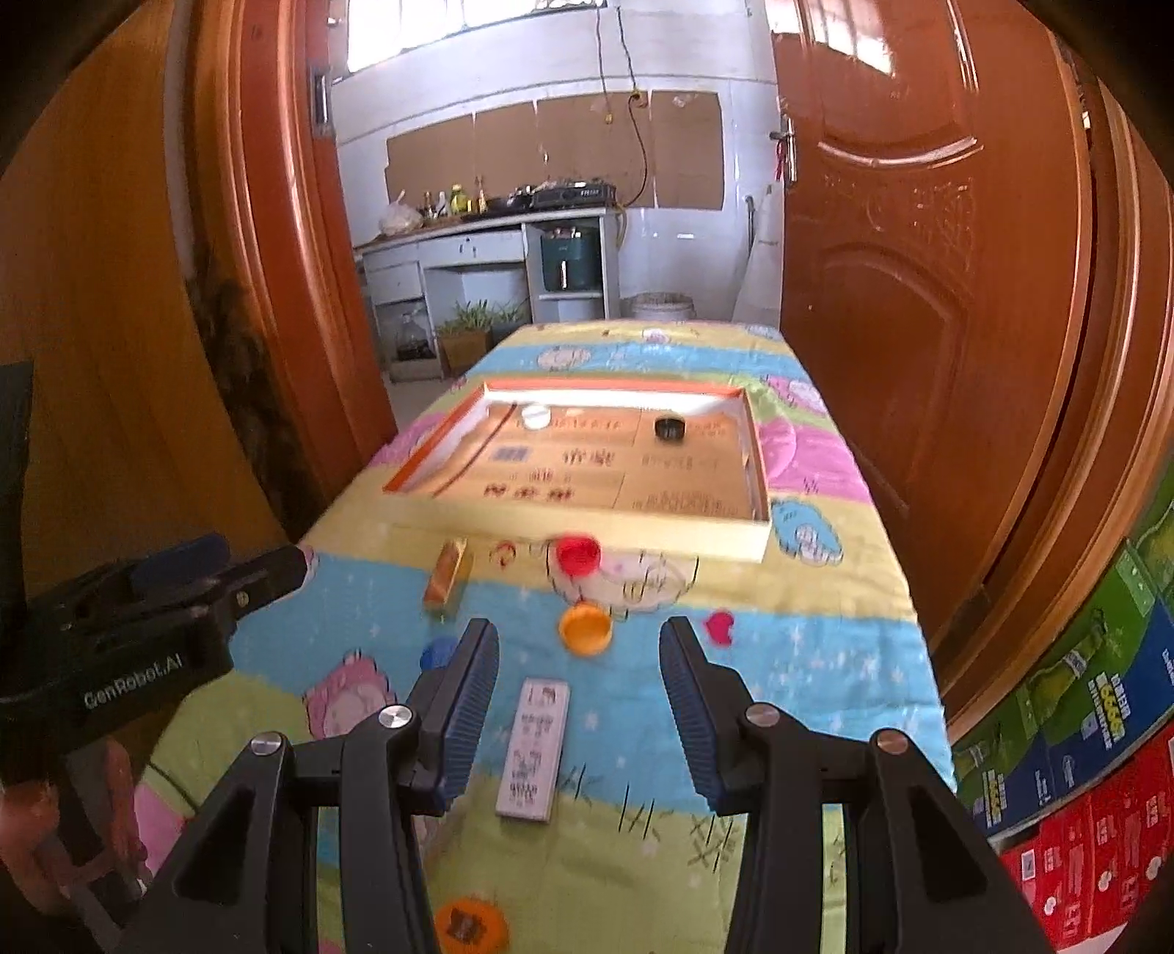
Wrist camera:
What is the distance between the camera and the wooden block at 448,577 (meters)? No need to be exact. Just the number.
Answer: 0.29
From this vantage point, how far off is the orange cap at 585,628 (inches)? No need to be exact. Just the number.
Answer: 10
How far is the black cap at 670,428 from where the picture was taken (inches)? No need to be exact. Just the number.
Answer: 17
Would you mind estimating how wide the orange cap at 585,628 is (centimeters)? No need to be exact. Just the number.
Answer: 3
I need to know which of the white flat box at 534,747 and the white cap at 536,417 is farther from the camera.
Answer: white cap
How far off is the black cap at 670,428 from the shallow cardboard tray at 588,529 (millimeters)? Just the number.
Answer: 165
